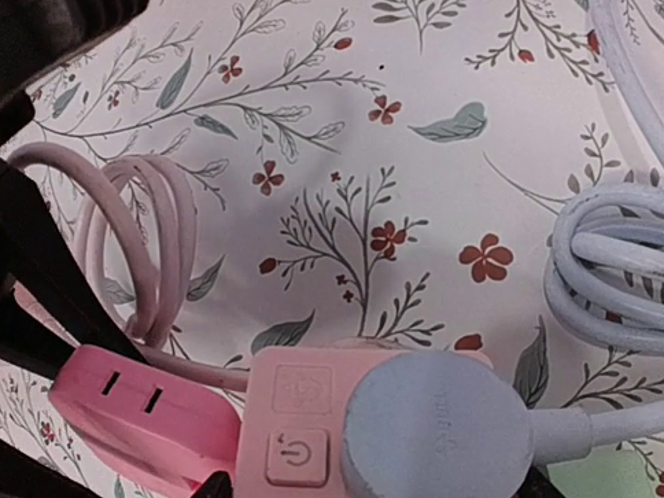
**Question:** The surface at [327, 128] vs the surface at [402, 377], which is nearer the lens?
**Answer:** the surface at [402, 377]

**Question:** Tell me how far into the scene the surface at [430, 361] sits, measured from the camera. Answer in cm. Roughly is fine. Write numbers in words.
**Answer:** nine centimetres

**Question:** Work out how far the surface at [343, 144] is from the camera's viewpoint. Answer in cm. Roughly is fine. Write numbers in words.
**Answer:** eighteen centimetres

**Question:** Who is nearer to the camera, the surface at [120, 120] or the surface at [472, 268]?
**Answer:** the surface at [472, 268]

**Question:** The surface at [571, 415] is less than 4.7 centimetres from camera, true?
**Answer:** no

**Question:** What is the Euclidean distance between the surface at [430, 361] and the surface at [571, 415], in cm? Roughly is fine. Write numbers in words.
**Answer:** three centimetres

